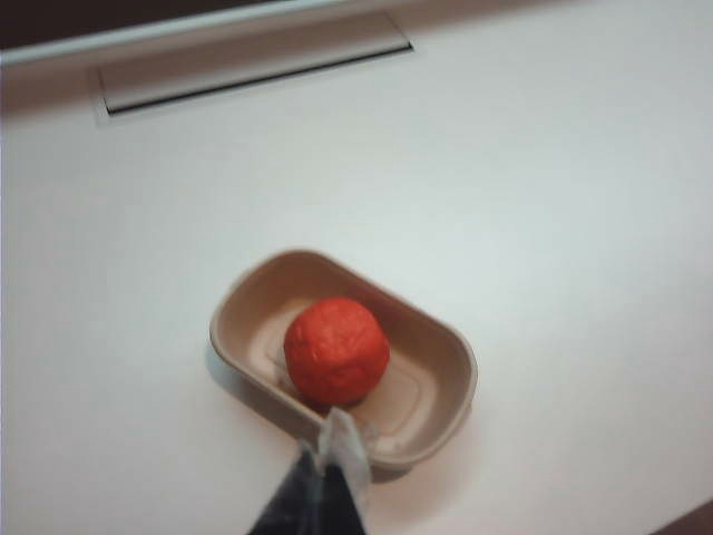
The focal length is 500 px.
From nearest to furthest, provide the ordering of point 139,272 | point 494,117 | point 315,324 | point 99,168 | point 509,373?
point 315,324
point 509,373
point 139,272
point 99,168
point 494,117

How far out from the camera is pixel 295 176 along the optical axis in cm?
51.3

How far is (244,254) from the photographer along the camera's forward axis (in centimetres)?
45.4

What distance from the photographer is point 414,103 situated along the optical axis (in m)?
0.59

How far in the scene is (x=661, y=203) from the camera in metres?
0.51

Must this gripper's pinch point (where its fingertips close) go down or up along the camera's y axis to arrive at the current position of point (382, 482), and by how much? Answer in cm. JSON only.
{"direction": "down", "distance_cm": 10.8}

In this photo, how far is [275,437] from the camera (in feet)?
1.19

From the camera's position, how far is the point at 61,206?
47.9cm

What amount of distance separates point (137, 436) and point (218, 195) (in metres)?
0.23

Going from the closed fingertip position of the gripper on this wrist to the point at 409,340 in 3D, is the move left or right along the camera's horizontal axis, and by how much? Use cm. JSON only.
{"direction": "right", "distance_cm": 4.3}

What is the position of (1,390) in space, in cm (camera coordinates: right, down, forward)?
(-27.0, 9.0, 37.5)

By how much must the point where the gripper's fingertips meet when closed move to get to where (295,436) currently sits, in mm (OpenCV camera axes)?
(-41, 82, 269)

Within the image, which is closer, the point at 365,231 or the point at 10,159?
the point at 365,231

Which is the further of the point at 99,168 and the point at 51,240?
the point at 99,168

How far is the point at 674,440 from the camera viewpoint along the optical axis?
1.222ft

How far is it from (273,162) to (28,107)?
28.6 cm

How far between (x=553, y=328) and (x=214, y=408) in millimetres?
277

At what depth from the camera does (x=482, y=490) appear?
1.141ft

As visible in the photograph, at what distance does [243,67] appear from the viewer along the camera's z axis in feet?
2.01

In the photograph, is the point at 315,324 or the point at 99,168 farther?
the point at 99,168

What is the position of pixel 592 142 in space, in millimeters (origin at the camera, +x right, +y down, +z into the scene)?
(248, -139, 557)

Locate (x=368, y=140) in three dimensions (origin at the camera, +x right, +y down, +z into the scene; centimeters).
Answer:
(0.2, -13.8, 54.7)

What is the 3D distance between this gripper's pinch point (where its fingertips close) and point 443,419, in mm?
272

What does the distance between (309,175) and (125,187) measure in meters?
0.18

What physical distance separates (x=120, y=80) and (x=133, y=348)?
13.91 inches

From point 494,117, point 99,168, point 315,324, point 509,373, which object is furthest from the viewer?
point 494,117

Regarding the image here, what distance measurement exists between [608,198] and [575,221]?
5.1 cm
